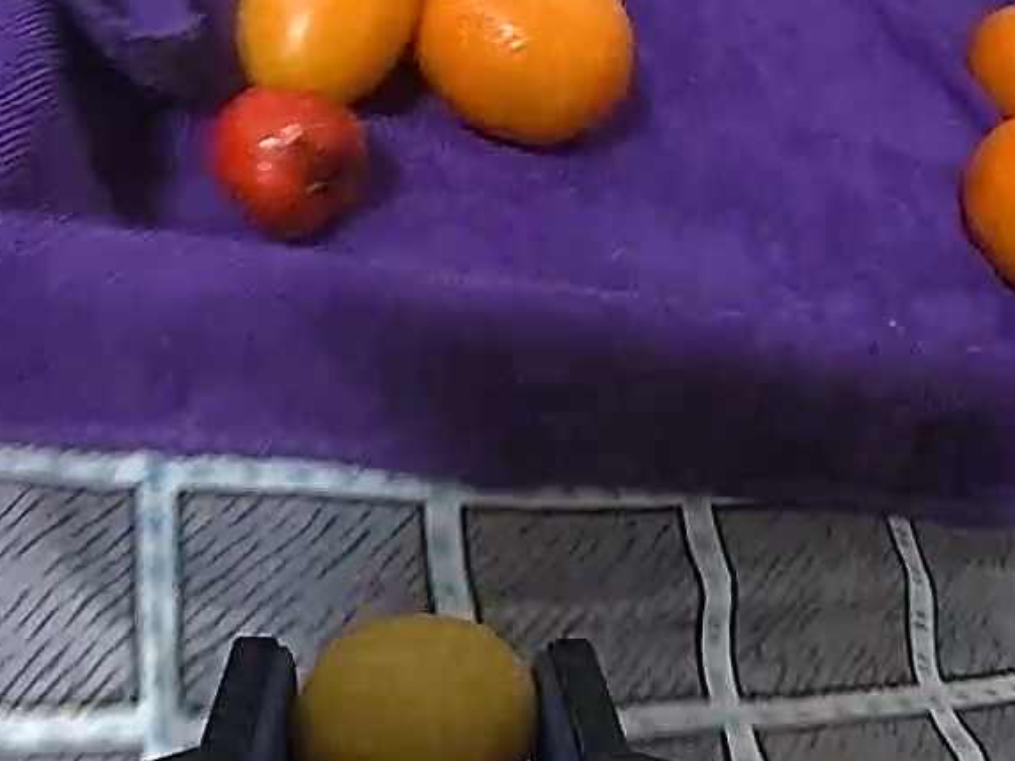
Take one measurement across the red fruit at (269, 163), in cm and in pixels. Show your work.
Real span ≈ 2.5 cm
Endpoints: (211, 155), (364, 177)
Span in the image = √((364 − 211)² + (177 − 155)²) = 155 px
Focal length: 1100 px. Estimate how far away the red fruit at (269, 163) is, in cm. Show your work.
Depth = focal length × real span ÷ span in the image = 1100 × 2.5 ÷ 155 = 17.7 cm
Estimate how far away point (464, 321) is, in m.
0.141
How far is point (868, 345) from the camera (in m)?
0.155
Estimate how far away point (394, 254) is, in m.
0.181
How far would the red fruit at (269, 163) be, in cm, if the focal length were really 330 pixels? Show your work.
Depth = focal length × real span ÷ span in the image = 330 × 2.5 ÷ 155 = 5.3 cm
